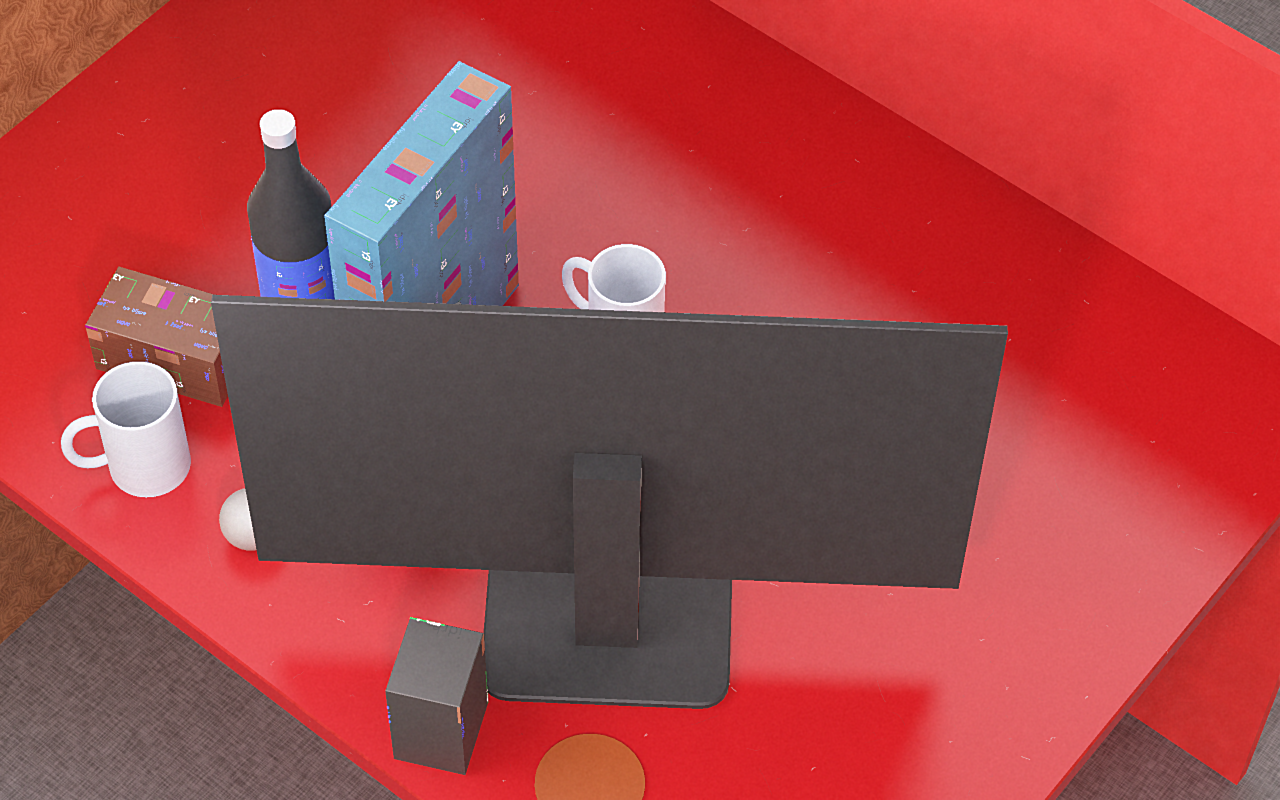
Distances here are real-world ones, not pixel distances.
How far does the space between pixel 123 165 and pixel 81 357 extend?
0.774ft

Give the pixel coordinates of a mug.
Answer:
(136, 430)

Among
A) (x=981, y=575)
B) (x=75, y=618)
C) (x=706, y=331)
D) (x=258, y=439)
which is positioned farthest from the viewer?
(x=75, y=618)

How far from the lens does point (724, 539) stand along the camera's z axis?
8.162 feet

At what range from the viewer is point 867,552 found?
2495 mm

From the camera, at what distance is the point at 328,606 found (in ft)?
8.610

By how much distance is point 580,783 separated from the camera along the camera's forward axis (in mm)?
2522

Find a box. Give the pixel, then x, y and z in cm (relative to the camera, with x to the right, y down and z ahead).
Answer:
(437, 695), at (-16.9, 24.6, 243.4)

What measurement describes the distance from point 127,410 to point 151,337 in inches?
2.81

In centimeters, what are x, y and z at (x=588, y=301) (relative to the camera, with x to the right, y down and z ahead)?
(-4.8, -9.2, 274.1)

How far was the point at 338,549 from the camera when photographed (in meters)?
2.526

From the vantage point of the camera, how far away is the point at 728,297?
9.274 ft

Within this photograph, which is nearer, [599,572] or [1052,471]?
[599,572]

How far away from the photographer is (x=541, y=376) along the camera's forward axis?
2301 millimetres

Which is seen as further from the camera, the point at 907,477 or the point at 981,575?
the point at 981,575

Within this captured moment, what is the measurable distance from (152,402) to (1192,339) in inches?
38.84

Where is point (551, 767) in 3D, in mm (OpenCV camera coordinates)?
(-77, 318, 2530)

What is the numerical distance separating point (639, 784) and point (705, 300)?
52.8 centimetres

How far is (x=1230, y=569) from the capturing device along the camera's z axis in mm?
2657
